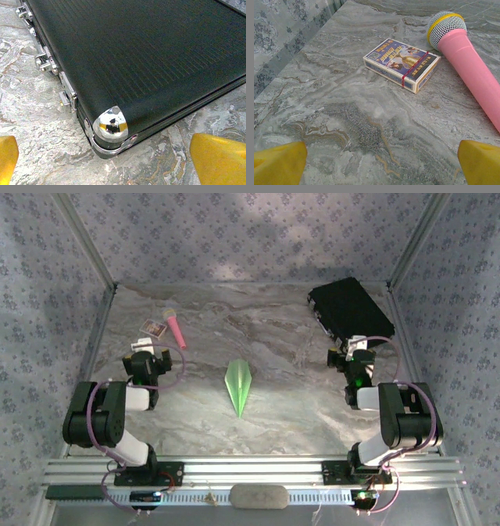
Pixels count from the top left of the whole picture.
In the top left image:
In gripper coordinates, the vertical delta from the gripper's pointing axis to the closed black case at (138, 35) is 4 cm up.
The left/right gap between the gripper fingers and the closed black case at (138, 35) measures 3 cm to the right.
